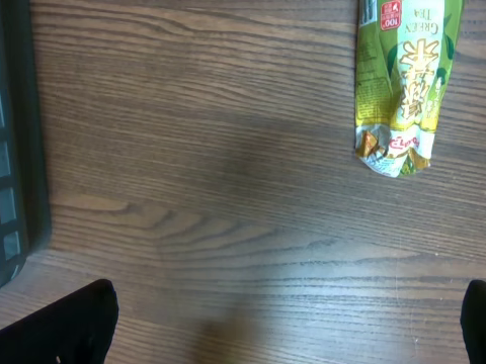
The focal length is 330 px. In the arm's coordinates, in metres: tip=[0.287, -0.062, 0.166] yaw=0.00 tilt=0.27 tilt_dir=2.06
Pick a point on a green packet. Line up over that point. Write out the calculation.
Green packet: at (409, 28)
Spot straight below the gripper: (311, 178)
Error right in the image ≈ 0.056 m
Error up in the image ≈ 0.100 m
Image right, in the arm's axes = (cos(yaw), sin(yaw)) = (cos(0.00), sin(0.00)) = (1.000, 0.000)
Image up, in the arm's axes = (-sin(yaw), cos(yaw)) = (0.000, 1.000)
Move = error right × image right + error up × image up = 0.056 × (1.000, 0.000) + 0.100 × (0.000, 1.000) = (0.056, 0.100) m
New position = tip + move = (0.287, -0.062) + (0.056, 0.100) = (0.343, 0.038) m
Distance to move = √(0.056² + 0.100²) = 0.115 m
Lined up to begin with (within 0.02 m)? 0.115 ≥ 0.02, so no
